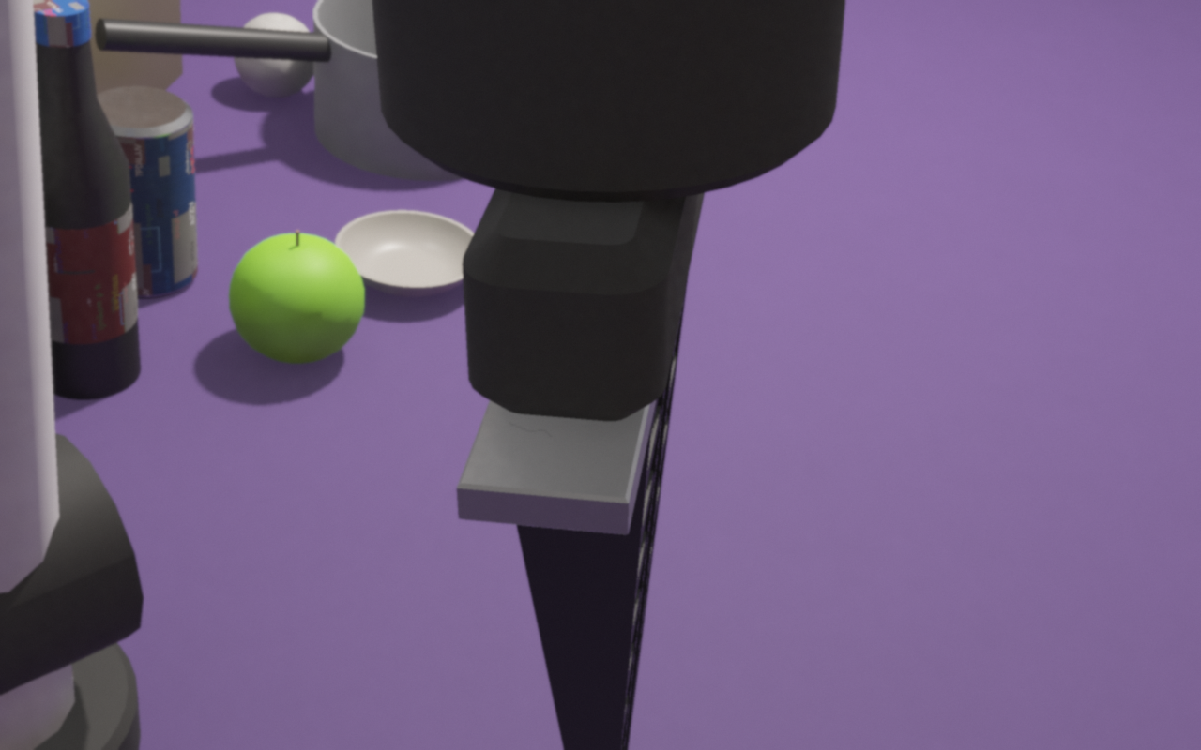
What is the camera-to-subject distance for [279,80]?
1197 millimetres

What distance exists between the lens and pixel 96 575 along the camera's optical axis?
23.43 inches

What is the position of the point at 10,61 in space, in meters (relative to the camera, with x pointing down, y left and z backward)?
(-0.094, 0.176, -0.449)

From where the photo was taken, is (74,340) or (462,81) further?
(74,340)

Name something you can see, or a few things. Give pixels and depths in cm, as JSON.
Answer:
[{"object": "bowl", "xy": [406, 251], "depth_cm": 105.3}, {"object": "bottle", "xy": [83, 215], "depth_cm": 81.2}]

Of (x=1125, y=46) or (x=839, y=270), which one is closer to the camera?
(x=839, y=270)

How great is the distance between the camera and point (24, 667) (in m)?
0.590

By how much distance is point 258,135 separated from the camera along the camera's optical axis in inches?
46.24

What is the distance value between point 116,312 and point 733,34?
73.0 centimetres

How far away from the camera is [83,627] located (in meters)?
0.599

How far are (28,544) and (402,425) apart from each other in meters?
0.345

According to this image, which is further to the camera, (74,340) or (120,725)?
(74,340)

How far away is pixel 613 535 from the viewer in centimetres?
23.1

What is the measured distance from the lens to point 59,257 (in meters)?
0.823

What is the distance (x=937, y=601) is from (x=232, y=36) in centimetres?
62.3

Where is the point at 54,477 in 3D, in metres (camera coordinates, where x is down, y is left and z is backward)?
(0.039, 0.208, -0.574)

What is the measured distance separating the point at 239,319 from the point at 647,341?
741 mm

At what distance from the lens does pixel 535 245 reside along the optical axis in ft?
0.630
